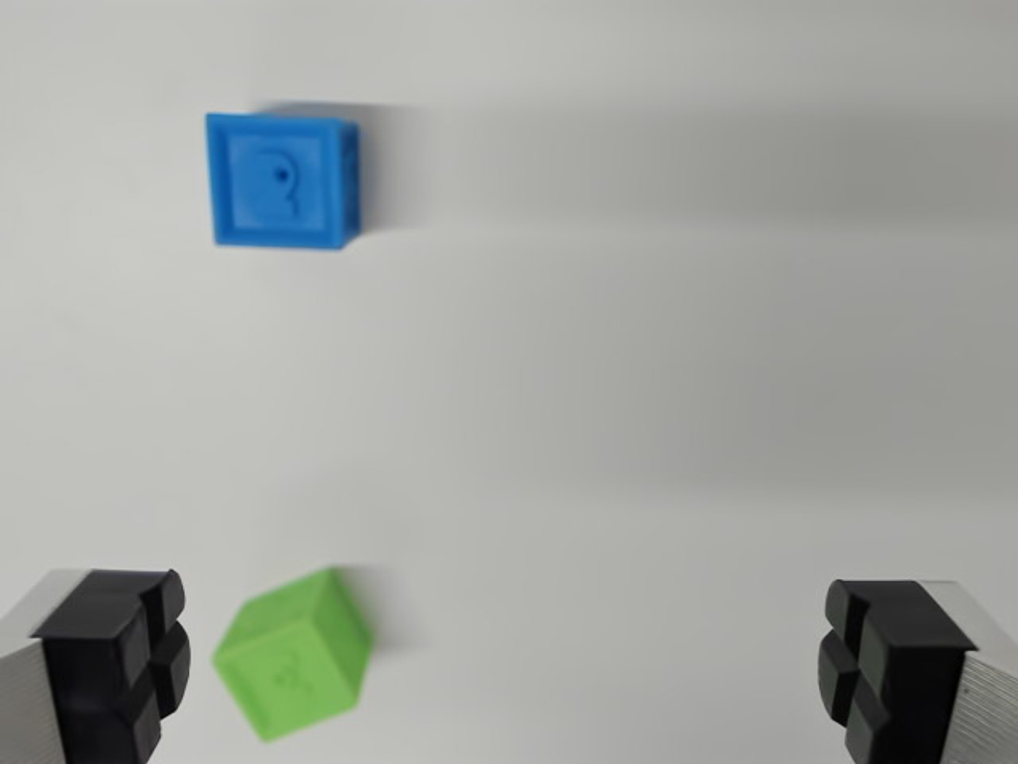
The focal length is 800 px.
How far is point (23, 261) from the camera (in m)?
0.396
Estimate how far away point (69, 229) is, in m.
0.393
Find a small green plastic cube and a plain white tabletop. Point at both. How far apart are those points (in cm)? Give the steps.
Small green plastic cube: pixel (296, 653), depth ≈ 39.9 cm
Plain white tabletop: pixel (668, 398), depth ≈ 42.2 cm
Difference in the image plane ≈ 22.6 cm
Depth difference = 42.2 − 39.9 = 2.3 cm
Straight-line distance = √(difference in the image plane² + depth difference²) = √(22.6² + 2.3²) = 22.7 cm
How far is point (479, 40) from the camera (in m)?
0.373
